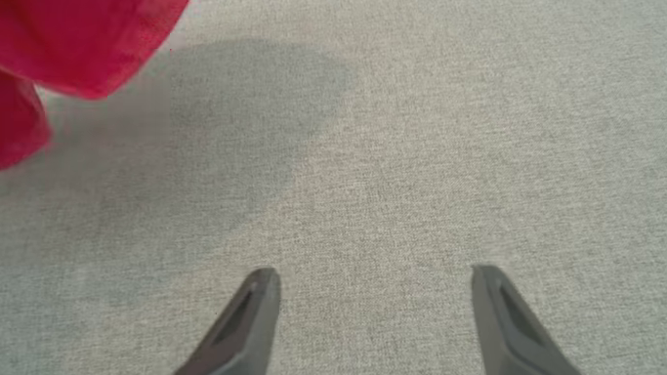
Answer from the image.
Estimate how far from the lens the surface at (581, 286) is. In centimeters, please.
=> 17.9 cm
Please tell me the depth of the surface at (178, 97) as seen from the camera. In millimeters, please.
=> 277 mm
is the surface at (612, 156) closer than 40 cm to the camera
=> yes
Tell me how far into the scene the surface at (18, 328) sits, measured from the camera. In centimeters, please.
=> 19.4 cm
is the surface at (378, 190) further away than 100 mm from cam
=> yes
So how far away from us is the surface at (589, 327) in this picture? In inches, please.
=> 6.6 in
